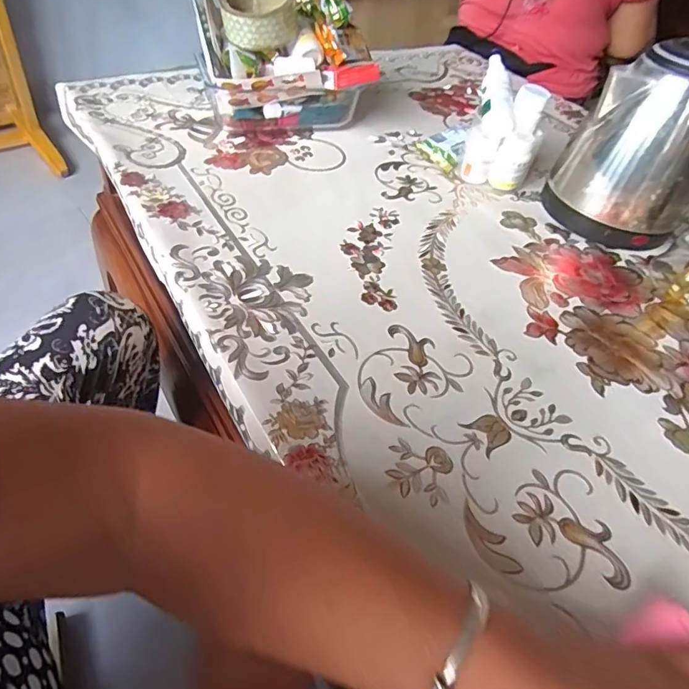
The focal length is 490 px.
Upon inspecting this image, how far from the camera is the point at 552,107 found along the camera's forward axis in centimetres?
83.7

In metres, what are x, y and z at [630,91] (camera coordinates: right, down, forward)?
(0.286, -0.256, 0.507)

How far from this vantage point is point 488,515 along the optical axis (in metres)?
0.339

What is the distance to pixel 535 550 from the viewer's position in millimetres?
328

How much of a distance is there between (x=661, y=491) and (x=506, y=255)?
0.263m

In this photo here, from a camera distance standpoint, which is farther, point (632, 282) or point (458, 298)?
point (632, 282)

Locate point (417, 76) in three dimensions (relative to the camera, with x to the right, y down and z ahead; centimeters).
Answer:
(12.9, -47.8, 86.7)

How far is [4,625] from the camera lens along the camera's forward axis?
35.2 cm

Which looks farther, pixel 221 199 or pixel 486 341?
pixel 221 199

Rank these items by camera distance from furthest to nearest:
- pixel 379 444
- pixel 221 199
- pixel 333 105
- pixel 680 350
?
pixel 333 105 → pixel 221 199 → pixel 680 350 → pixel 379 444

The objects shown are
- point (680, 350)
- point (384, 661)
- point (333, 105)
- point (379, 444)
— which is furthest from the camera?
point (333, 105)

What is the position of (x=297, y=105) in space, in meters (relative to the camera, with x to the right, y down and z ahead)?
(-0.063, -0.316, 0.632)

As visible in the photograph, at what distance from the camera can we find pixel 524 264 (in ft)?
1.740

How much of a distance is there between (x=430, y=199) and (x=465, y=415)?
1.011ft

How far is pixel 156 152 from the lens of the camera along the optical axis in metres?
0.575

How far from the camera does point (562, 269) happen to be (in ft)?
1.753

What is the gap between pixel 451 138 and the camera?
65.4cm

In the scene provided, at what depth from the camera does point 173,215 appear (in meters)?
0.493

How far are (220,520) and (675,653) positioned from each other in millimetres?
247

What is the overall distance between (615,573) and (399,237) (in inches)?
13.76

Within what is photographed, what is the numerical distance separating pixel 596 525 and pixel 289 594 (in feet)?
0.769

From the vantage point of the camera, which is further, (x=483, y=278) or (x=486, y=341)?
(x=483, y=278)

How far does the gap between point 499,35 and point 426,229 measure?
81.7 centimetres
